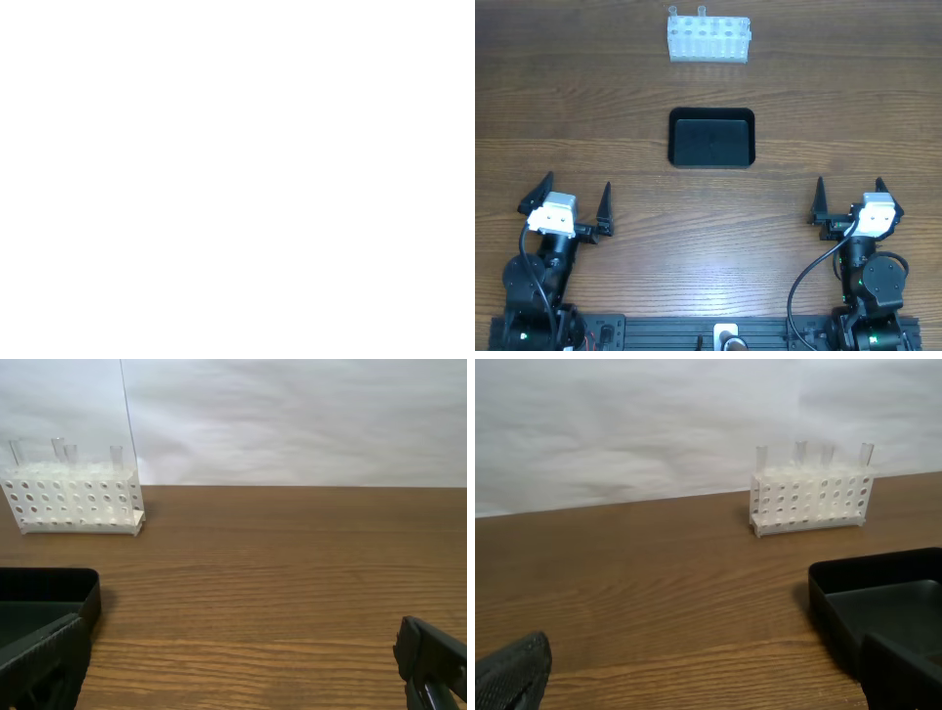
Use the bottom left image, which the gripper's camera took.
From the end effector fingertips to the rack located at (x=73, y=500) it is 44.1 cm.
